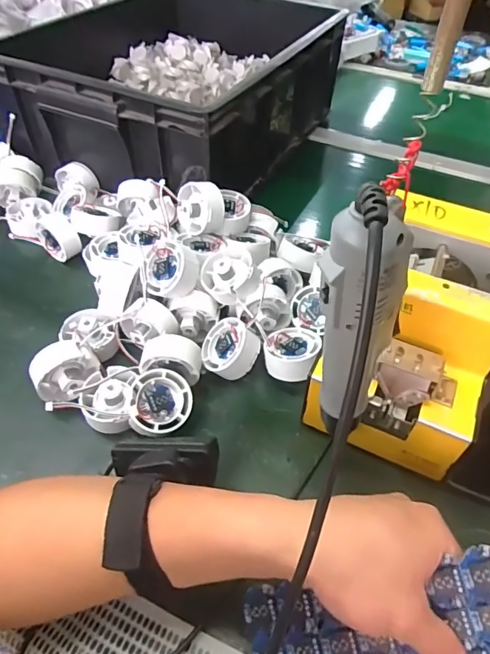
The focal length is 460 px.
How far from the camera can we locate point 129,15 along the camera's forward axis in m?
0.798

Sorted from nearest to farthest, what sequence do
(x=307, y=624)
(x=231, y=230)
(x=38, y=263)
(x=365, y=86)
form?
(x=307, y=624), (x=231, y=230), (x=38, y=263), (x=365, y=86)

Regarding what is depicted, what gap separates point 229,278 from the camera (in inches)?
17.31

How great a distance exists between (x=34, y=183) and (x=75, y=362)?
1.079 feet

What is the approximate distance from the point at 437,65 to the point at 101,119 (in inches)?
18.63

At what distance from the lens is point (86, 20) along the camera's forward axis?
75.8 cm

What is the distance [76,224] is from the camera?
54.5 centimetres

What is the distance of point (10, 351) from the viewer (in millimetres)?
464

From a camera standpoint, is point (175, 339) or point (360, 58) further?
point (360, 58)

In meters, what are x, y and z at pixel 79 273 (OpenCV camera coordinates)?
(-0.199, -0.065, 0.554)

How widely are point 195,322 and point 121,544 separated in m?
0.231

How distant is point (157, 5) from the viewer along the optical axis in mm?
817

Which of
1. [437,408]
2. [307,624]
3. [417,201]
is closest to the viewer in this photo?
[307,624]

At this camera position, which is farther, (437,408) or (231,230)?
(231,230)

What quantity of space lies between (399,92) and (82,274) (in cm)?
79.6

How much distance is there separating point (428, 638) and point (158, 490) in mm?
166

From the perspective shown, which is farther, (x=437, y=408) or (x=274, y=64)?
(x=274, y=64)

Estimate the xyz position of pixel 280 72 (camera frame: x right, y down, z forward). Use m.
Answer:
(0.046, -0.330, 0.572)

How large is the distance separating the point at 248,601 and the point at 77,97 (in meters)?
0.533

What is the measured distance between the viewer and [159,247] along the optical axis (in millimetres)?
440

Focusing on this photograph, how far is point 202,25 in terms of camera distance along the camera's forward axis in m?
0.819

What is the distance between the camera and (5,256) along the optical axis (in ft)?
1.900

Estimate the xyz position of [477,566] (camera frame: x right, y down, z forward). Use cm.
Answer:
(13.1, 13.4, 26.1)
